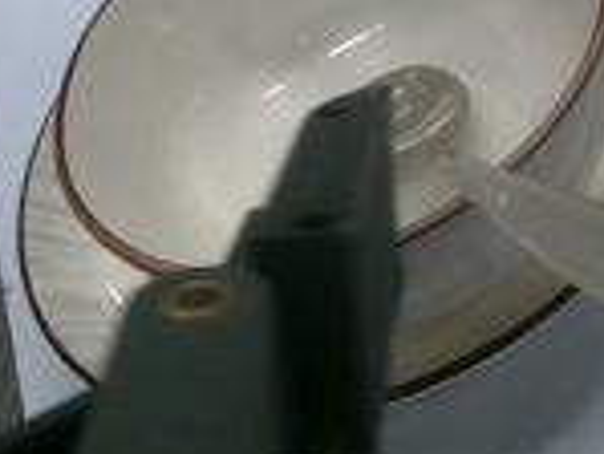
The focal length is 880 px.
[INFO] sensor-to-bowl at (224, 87) distance: 222 mm
[INFO] measured depth of point (346, 229): 84 mm
[INFO] closer to camera (point (310, 269) vs point (577, 127)): point (310, 269)
[INFO] farther one between point (176, 310) and point (476, 62): point (476, 62)
[INFO] proximity winner point (322, 22) vs point (6, 237): point (322, 22)
[INFO] the bowl at (224, 87)–point (577, 127) distance: 99 mm
